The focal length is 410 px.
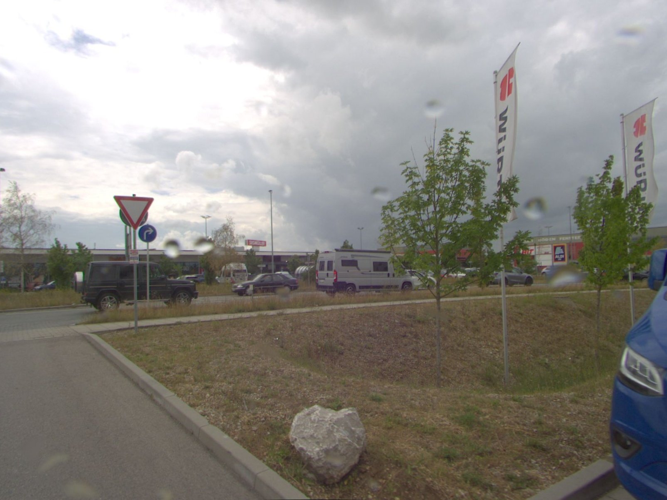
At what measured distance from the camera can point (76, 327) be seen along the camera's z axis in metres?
10.1

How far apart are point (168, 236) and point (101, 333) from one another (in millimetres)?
5610

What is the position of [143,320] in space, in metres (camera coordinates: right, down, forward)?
(-5.69, 2.02, 11.97)

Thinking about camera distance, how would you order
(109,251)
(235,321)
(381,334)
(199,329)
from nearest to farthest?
1. (199,329)
2. (235,321)
3. (381,334)
4. (109,251)

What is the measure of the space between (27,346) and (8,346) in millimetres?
426

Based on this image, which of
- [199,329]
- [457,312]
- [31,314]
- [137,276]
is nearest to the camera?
[199,329]

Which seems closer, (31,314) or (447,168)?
(447,168)

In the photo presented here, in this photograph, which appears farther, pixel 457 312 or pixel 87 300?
pixel 87 300

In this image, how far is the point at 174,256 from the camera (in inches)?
2960

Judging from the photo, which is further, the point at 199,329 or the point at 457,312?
the point at 457,312

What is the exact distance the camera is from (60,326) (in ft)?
35.1

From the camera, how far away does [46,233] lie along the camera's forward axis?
28967 millimetres

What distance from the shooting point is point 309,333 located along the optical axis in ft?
33.0

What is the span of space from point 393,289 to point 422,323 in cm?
815

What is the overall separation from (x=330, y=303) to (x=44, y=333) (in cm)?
988

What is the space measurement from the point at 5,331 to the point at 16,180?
24.5 meters

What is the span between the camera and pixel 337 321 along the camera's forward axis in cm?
1119

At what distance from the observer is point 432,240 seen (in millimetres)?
8457

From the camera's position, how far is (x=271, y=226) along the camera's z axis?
4562 cm

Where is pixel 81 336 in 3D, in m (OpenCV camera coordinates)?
(-5.35, 1.76, 8.41)

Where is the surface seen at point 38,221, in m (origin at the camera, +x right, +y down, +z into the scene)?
(-21.66, -2.02, 29.16)

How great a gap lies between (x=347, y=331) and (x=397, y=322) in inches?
73.1

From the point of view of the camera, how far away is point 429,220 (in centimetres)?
831
